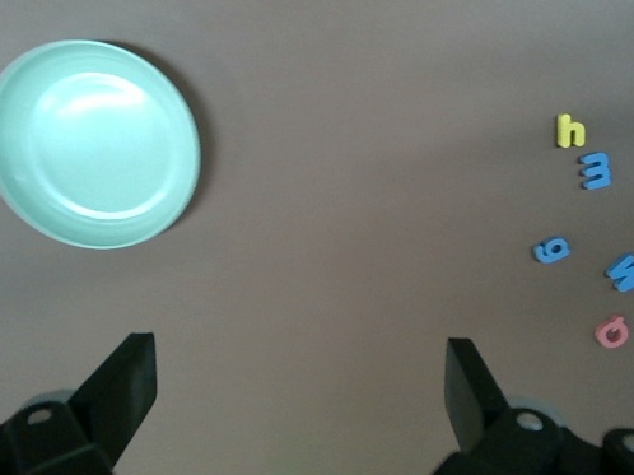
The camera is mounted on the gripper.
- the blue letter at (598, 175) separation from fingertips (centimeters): 44.5
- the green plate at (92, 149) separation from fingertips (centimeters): 39.8
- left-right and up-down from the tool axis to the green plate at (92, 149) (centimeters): left 22.5 and up 5.9
